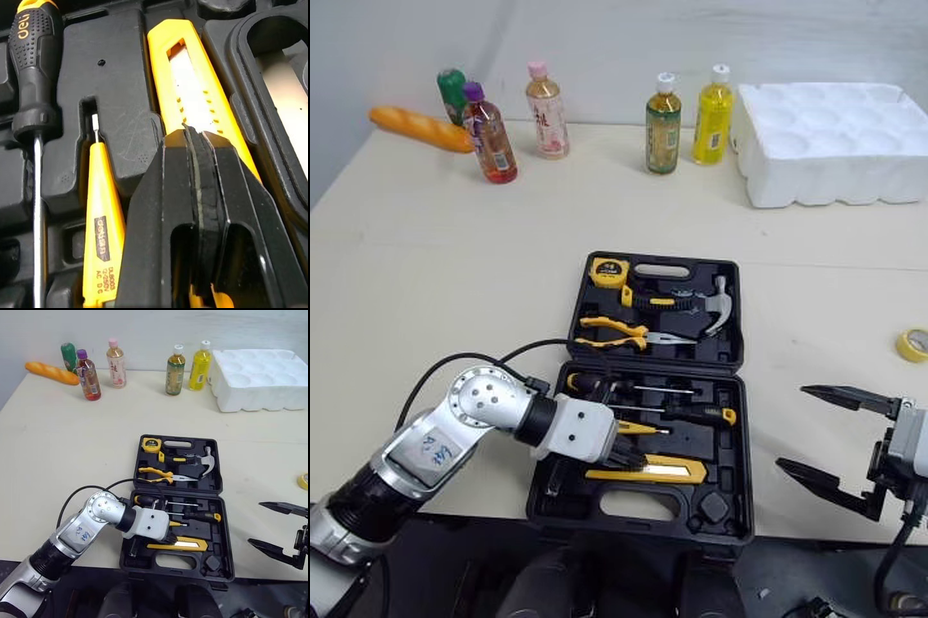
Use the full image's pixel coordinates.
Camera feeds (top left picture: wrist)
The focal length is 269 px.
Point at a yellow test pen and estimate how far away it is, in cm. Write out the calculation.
Pixel: (106, 213)
Edge pixels: (86, 210), (122, 212)
Size in pixels = √((122 − 86)² + (212 − 210)²) = 36 px
True size ≈ 1.3 cm
Distance from the camera = focal length × true size / size in pixels = 269 × 1.3 / 36 = 9.7 cm
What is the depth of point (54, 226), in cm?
10.6
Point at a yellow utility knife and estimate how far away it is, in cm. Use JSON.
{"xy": [187, 83], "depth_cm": 11.3}
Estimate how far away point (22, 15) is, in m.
0.130
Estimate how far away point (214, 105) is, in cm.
10.8
